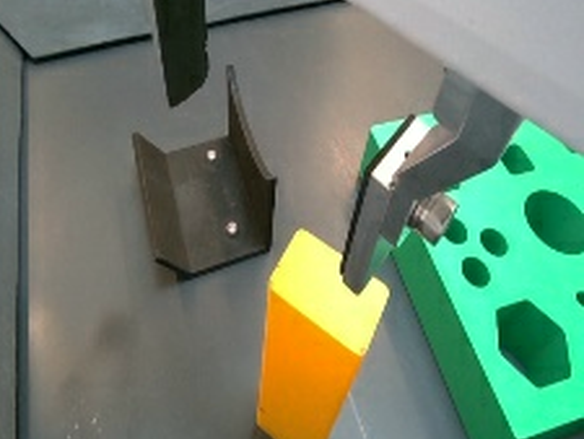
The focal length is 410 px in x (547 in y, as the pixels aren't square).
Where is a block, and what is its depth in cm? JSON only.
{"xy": [320, 333], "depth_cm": 18.3}
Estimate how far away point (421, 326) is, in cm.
34.7
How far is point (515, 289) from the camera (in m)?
0.308
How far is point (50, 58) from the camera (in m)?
0.515
